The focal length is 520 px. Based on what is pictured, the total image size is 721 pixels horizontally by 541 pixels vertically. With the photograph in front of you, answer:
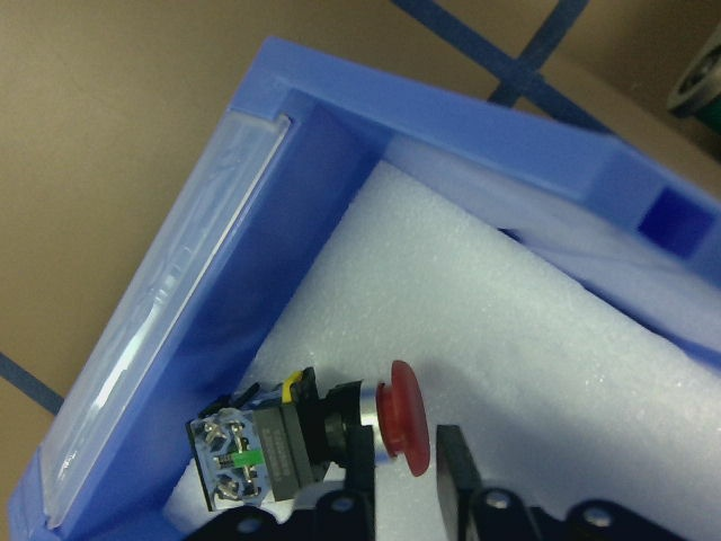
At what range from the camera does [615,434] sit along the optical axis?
0.641 ft

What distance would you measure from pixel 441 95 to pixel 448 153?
1.4 centimetres

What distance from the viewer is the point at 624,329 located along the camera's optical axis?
0.193 metres

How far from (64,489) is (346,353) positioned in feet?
0.352

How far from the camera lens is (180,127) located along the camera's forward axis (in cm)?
22.7

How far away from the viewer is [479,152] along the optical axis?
10.1 cm

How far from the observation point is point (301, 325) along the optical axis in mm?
202

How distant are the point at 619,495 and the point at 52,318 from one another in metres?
0.251

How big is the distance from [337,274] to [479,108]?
0.106m

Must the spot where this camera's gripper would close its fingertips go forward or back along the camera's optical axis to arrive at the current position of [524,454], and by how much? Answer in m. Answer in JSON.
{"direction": "forward", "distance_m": 0.039}

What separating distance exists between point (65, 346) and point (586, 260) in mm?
224

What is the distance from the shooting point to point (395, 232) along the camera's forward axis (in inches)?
7.74

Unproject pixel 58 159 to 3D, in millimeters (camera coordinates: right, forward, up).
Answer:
(-136, 232, 50)

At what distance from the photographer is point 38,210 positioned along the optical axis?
235 mm

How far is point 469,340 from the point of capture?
0.648ft

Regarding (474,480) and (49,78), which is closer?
(474,480)

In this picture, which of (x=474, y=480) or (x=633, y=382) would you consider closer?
(x=474, y=480)

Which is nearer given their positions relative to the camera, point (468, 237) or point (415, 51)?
point (468, 237)

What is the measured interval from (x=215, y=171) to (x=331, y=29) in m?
0.090

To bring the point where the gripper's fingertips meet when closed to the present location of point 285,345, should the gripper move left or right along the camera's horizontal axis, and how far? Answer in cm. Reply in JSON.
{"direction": "left", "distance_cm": 4.3}

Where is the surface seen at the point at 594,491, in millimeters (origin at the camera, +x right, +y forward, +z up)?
(87, 198, -83)

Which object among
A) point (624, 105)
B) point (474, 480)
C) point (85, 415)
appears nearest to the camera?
point (474, 480)

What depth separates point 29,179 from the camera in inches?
9.19

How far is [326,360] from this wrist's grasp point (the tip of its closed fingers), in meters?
0.055

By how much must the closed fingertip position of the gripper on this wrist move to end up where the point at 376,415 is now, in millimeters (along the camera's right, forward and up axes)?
(-8, 8, 12)

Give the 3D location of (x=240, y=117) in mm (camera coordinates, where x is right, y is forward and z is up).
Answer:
(-40, 170, 50)

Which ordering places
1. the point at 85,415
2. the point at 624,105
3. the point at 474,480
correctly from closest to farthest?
the point at 474,480 < the point at 85,415 < the point at 624,105
